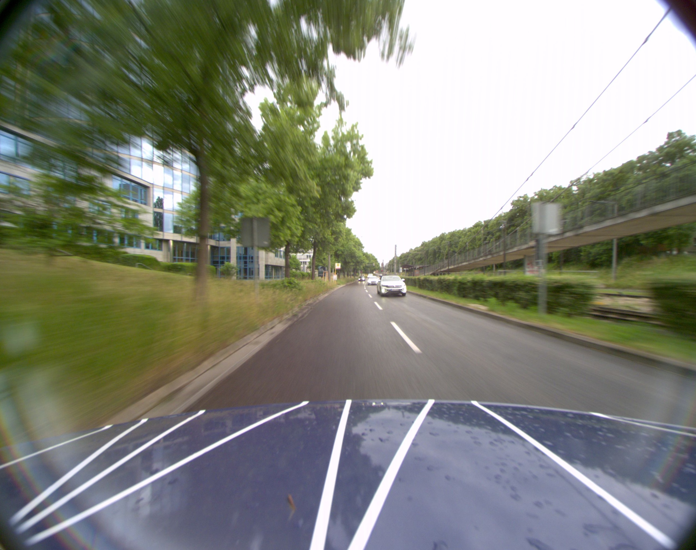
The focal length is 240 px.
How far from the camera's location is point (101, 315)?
12.7 feet

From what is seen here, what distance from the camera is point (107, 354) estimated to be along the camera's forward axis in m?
2.84

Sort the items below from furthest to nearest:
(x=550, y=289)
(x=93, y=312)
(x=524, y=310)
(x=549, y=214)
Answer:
(x=524, y=310) → (x=550, y=289) → (x=549, y=214) → (x=93, y=312)

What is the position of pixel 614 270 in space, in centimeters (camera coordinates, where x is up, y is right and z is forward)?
(94, 3370, 3104)

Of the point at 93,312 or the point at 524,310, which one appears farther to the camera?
the point at 524,310

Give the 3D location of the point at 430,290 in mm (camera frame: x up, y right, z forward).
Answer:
(-1026, 6395, 19159)

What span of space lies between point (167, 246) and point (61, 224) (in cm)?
3376

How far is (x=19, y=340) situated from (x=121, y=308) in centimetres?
140

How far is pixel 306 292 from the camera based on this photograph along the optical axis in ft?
44.3

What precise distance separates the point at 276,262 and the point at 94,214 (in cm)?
4190

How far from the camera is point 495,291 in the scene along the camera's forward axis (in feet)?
38.1

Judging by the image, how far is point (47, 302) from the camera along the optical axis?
4457mm

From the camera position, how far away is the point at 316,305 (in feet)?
44.1

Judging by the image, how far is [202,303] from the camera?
5012 mm

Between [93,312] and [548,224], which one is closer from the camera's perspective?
[93,312]

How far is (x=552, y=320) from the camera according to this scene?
7.16 metres

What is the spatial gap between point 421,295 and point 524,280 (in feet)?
23.7

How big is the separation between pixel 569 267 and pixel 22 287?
5601 cm

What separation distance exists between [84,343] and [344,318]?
6837 millimetres

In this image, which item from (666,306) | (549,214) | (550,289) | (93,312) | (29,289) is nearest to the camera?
(93,312)

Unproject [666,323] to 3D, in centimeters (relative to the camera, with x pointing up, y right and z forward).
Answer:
(-97, 676, 521)

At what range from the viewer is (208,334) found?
445 cm

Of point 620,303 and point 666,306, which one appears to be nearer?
point 666,306
